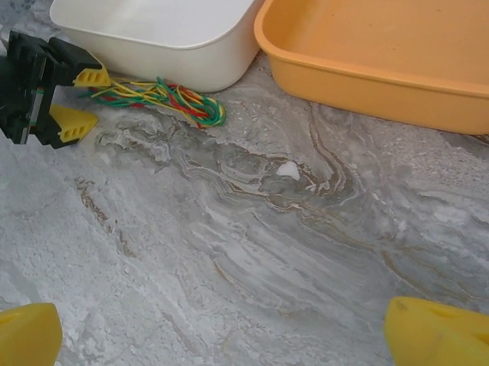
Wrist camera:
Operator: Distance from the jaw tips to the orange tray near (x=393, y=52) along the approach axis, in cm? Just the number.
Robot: 29.8
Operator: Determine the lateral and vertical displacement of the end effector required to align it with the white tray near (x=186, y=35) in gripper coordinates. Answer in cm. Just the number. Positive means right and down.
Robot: (-4.2, -7.0)
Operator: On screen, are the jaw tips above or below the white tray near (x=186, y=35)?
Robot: below
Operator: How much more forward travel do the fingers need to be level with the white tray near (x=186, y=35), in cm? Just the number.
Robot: 40.7
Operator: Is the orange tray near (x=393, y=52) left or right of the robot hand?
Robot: right
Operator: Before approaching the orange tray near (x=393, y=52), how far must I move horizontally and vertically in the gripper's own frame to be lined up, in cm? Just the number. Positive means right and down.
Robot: (18.0, -5.5)
